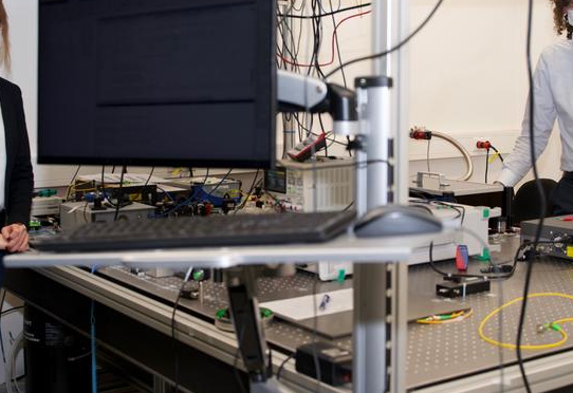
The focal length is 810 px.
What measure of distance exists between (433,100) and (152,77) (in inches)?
138

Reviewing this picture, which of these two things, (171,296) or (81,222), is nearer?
(171,296)

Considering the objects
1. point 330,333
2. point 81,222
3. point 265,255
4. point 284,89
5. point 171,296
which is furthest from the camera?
point 81,222

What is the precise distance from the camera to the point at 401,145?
1.20 m

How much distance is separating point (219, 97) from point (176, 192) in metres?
1.47

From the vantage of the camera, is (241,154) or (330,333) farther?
(330,333)

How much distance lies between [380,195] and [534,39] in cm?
430

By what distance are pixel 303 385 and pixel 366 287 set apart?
253 millimetres

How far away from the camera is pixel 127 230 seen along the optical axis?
103cm

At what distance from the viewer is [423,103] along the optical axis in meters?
4.57

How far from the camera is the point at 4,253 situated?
2.36 metres

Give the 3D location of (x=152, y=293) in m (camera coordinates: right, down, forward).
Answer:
(-0.32, 0.23, 1.93)

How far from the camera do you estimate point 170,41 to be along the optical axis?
1.25 meters

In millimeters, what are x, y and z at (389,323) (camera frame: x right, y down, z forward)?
(153, 189, 1207)

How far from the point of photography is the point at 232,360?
155cm

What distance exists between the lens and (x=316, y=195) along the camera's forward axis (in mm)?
2012

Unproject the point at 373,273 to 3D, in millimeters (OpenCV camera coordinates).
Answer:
(129, 113, 1198)

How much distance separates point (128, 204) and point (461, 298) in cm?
115

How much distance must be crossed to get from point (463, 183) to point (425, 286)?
687 mm

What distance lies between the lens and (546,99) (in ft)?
9.44

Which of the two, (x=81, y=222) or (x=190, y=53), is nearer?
(x=190, y=53)

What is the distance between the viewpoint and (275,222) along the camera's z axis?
3.36ft

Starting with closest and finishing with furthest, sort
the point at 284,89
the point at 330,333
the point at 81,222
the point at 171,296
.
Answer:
the point at 284,89, the point at 330,333, the point at 171,296, the point at 81,222
